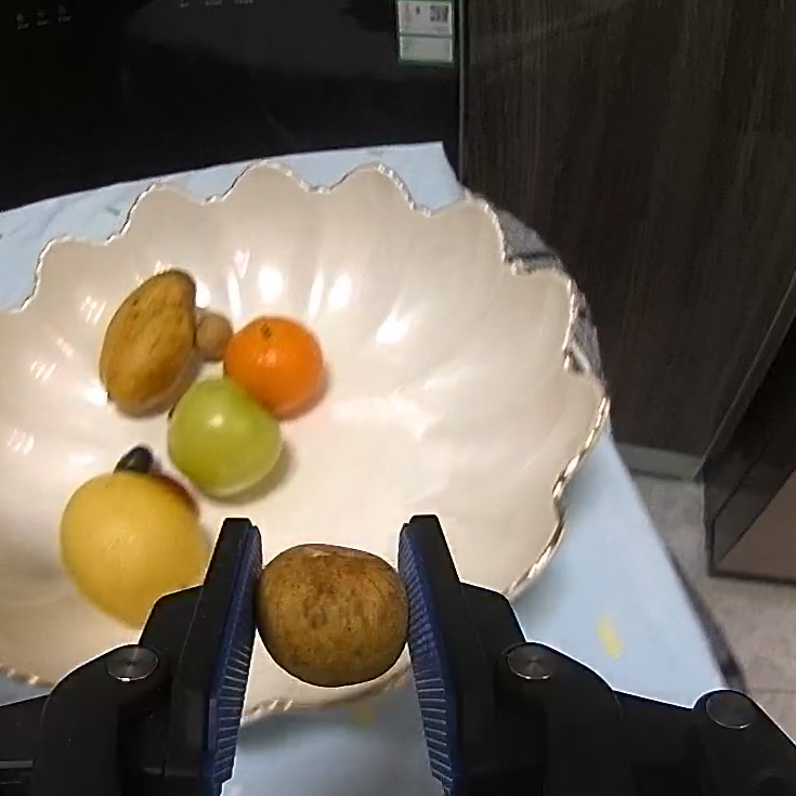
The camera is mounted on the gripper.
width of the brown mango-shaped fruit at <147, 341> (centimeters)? 4.7 cm
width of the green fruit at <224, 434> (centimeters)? 4.9 cm
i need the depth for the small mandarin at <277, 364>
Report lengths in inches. 11.7 in
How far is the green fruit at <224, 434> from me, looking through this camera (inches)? 10.3 in
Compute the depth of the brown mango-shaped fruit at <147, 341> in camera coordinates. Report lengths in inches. 12.2 in
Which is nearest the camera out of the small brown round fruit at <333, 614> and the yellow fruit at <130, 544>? The small brown round fruit
